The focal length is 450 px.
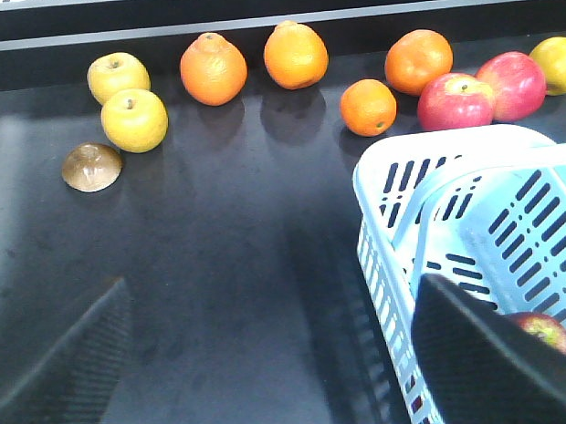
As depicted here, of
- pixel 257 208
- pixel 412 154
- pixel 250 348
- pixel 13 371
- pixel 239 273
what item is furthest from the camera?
pixel 257 208

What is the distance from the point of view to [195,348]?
454mm

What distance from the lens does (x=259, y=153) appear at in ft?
2.00

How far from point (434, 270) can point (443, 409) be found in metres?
0.39

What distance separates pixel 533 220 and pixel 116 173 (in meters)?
0.47

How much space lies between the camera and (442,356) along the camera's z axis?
0.11 metres

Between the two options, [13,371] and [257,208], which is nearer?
[13,371]

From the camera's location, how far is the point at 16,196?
1.821 ft

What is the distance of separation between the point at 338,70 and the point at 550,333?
48.6 centimetres

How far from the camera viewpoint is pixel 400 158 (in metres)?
0.42

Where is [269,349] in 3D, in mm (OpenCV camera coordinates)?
(-13, 136, 456)

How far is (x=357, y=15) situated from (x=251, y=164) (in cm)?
30.2

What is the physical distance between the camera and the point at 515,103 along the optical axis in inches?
23.49

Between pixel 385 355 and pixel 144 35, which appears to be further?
pixel 144 35

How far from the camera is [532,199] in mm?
452

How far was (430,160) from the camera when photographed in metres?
0.45

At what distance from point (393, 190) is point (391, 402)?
0.20 m

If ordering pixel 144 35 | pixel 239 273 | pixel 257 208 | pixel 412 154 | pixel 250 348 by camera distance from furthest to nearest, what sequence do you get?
pixel 144 35, pixel 257 208, pixel 239 273, pixel 250 348, pixel 412 154

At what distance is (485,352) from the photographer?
0.287ft

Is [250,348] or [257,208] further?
[257,208]

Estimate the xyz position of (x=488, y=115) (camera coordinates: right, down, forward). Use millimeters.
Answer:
(259, -122, 574)

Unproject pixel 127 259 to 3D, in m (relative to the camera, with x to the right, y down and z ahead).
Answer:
(-0.174, 0.053, 0.509)

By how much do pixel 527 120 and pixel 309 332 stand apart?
0.46m
